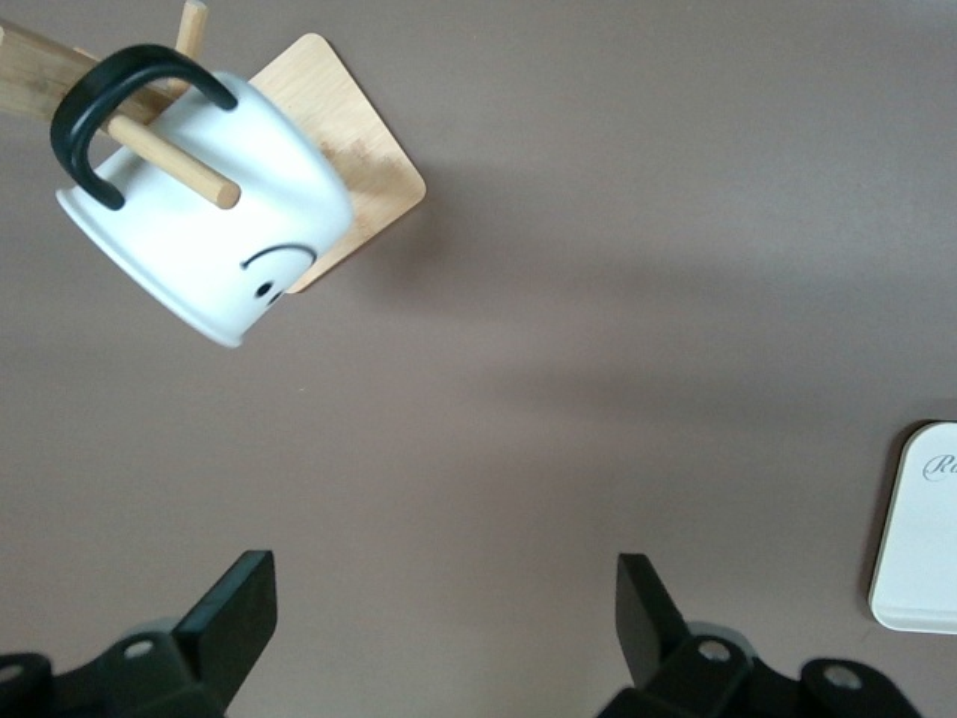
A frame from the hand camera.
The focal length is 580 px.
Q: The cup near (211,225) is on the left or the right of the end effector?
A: Left
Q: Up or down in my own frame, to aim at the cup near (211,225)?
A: Up
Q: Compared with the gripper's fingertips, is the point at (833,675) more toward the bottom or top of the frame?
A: Bottom
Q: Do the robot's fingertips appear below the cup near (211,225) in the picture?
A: Yes
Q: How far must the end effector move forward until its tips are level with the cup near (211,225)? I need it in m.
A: 0.069 metres
